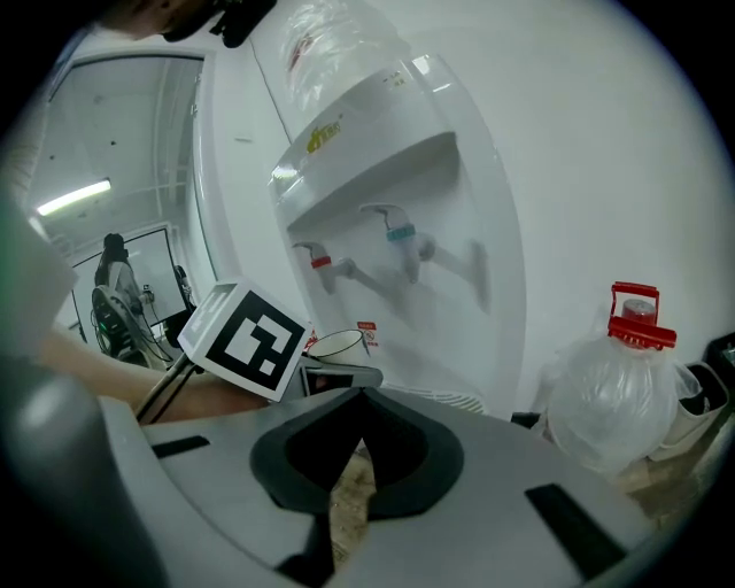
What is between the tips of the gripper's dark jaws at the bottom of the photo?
A thin, tan strip-like object
What distance is the cup at <339, 341> from the camera at, in m? Answer in a sentence.
The distance from the camera to the cup at <339, 341> is 0.231m.
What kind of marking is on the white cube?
A black-and-white square marker pattern
What distance separates the dispenser at <378, 151> from the camera, in m? Answer in a sentence.
In camera coordinates, the dispenser at <378, 151> has a depth of 0.129m.
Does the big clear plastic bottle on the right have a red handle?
Yes, it does
